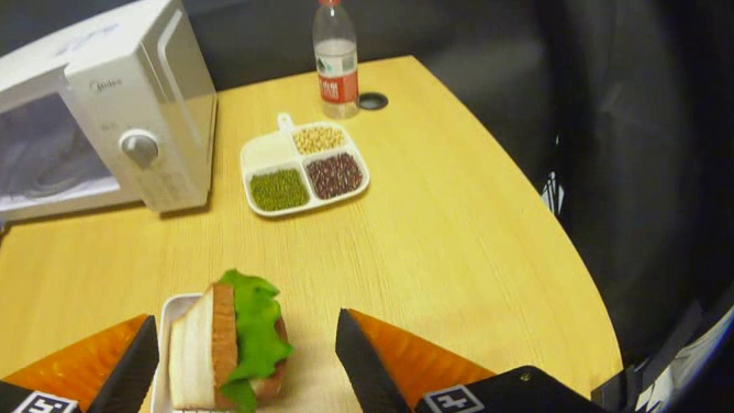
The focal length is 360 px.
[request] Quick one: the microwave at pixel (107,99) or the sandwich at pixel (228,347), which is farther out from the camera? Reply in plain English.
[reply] In this photo, of the sandwich at pixel (228,347) and the microwave at pixel (107,99), the more distant one is the microwave.
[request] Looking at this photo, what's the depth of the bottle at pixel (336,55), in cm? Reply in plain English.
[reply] The range from the camera to the bottle at pixel (336,55) is 43.0 centimeters.
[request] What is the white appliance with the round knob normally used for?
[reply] Heating food
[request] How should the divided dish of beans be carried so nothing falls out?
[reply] Keep it level and move slowly
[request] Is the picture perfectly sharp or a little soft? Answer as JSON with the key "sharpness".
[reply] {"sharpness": "a little soft"}
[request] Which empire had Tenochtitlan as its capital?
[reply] The Aztec Empire
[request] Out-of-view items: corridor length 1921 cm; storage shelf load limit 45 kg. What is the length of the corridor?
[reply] The corridor is 1921 cm long.
